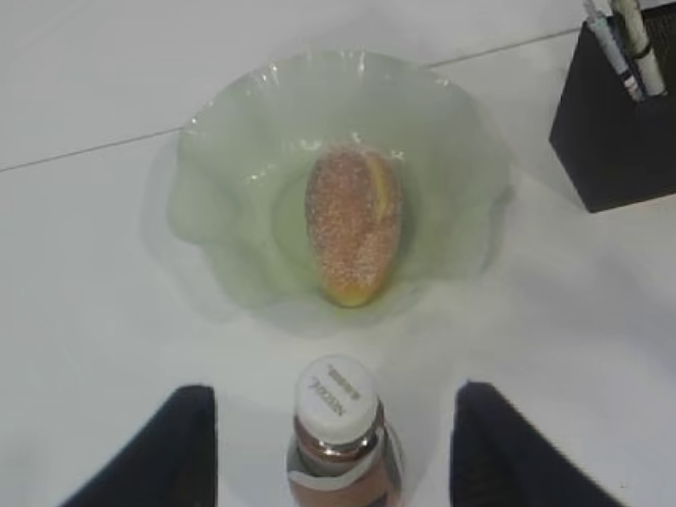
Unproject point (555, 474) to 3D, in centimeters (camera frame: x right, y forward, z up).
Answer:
(2.5, 9.1, -2.5)

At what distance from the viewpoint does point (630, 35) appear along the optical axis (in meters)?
0.485

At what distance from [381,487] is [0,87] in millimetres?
469

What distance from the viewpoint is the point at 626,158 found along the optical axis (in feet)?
1.615

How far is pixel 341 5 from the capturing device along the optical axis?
661 millimetres

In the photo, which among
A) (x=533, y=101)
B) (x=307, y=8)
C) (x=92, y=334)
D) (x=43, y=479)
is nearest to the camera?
(x=43, y=479)

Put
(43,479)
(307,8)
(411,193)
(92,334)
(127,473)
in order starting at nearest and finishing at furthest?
(127,473) → (43,479) → (92,334) → (411,193) → (307,8)

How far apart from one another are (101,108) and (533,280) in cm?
35.5

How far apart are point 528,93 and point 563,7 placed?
10.3 cm

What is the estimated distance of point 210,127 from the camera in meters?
0.527

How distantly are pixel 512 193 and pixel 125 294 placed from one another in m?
0.276

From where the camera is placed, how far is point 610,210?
539mm

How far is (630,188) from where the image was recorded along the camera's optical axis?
522 mm

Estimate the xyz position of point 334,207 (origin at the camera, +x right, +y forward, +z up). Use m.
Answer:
(-0.002, 0.470, 0.028)

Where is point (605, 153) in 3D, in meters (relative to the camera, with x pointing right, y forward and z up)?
(0.169, 0.497, 0.063)

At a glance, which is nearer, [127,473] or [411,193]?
[127,473]

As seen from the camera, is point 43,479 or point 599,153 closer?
point 43,479

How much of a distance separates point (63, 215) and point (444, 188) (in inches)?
10.71

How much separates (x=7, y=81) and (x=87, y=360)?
0.274 meters

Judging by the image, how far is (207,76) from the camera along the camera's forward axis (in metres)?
0.623

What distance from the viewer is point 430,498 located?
17.33 inches

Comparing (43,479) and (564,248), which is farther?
(564,248)

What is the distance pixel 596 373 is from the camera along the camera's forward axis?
1.563 ft
